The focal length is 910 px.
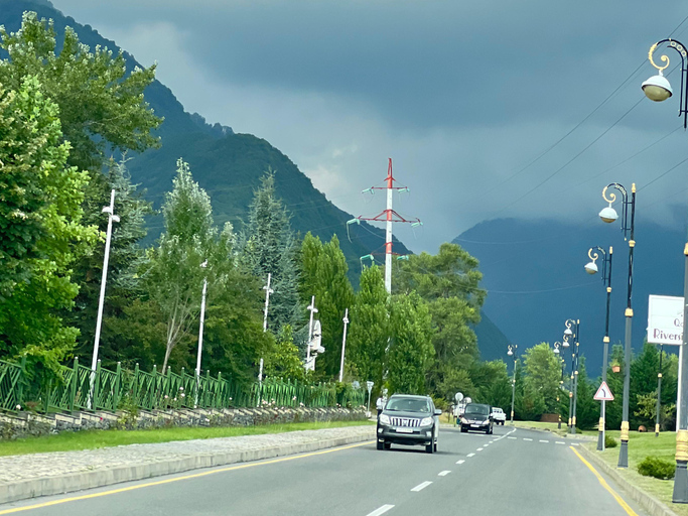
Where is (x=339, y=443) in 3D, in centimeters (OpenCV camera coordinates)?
(-14, 644, 3171)

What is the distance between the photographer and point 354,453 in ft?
87.3

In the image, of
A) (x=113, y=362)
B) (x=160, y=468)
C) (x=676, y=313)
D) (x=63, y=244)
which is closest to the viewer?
(x=160, y=468)

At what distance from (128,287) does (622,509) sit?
112 feet

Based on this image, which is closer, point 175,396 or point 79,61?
point 175,396

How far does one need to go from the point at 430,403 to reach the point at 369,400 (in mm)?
37744

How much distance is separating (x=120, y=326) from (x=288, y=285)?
30.5 m

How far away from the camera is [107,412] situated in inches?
1117

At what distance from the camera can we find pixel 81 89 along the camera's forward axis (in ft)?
148

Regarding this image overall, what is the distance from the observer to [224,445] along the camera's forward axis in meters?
23.0

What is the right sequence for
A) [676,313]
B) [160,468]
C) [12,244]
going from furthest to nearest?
[676,313] > [12,244] > [160,468]

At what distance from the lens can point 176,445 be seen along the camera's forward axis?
21.9m

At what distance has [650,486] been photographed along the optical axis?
20.0 m

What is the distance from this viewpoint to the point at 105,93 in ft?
149

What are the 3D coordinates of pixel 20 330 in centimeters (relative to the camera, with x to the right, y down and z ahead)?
(-1139, 254, 3237)

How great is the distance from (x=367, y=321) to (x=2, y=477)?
2524 inches

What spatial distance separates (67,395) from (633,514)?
1685cm

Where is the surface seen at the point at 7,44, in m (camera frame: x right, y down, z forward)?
(-17.11, -10.84, 46.75)

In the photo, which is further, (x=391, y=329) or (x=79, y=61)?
(x=391, y=329)

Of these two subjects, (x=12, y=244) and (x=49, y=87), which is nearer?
(x=12, y=244)

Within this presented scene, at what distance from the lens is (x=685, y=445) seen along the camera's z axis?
1667 centimetres

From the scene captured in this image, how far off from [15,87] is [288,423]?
20.2 meters

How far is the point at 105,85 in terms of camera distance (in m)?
46.3
